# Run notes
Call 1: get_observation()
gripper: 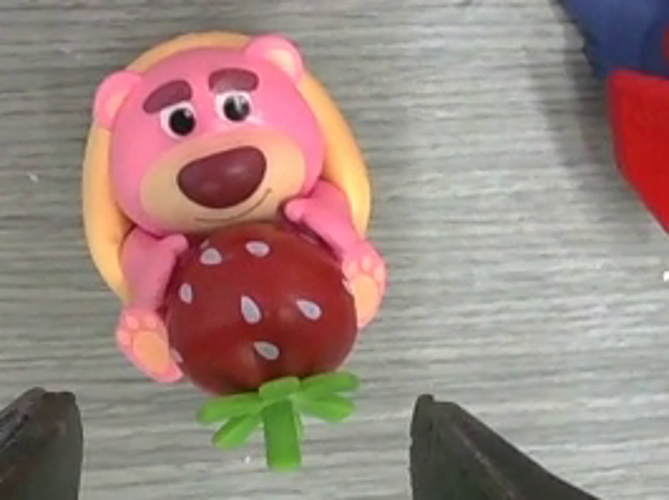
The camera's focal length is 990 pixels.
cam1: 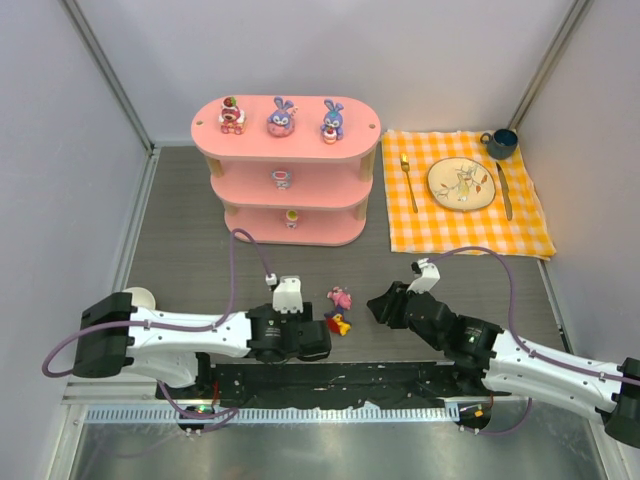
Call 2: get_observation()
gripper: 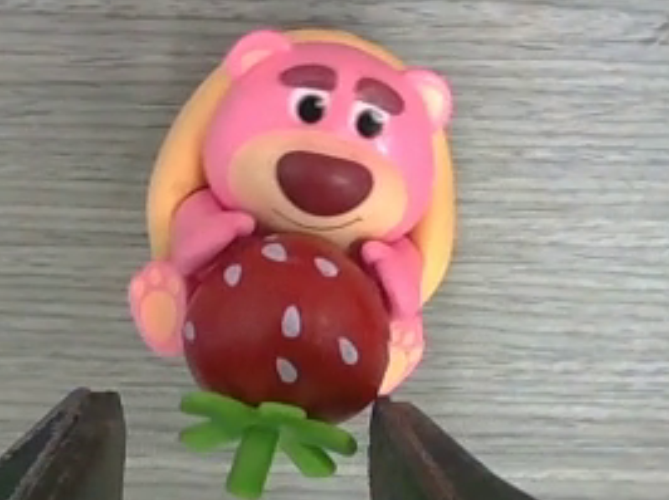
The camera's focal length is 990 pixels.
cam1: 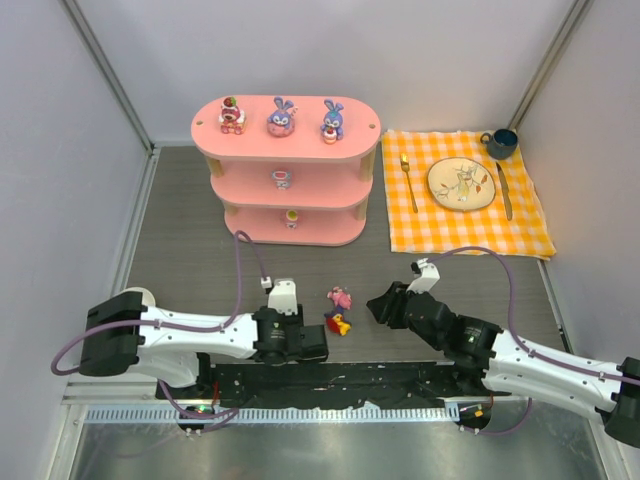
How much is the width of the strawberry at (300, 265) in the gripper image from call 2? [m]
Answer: 0.028 m
